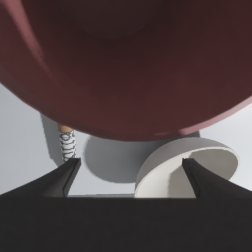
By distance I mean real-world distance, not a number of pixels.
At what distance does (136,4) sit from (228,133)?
7.94 inches

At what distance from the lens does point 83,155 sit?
0.677 ft

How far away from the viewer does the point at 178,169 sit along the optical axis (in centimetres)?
26.3

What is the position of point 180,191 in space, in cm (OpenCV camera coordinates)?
(8.2, 10.0, 26.4)

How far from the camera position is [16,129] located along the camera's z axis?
0.17m

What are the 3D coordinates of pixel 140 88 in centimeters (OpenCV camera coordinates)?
(0.6, -1.5, 7.3)

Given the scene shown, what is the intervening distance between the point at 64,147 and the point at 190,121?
0.14 meters

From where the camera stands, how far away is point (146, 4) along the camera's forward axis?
118 mm

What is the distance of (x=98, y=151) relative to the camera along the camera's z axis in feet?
0.68

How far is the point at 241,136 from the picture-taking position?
248 millimetres

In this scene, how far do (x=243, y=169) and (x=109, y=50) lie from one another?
0.33m

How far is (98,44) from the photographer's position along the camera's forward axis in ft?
0.37

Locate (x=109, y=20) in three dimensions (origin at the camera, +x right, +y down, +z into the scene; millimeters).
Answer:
(-11, -71, 120)

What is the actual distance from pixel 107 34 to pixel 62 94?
0.315 feet

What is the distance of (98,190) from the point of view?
0.861 ft

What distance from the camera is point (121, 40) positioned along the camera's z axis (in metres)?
0.12
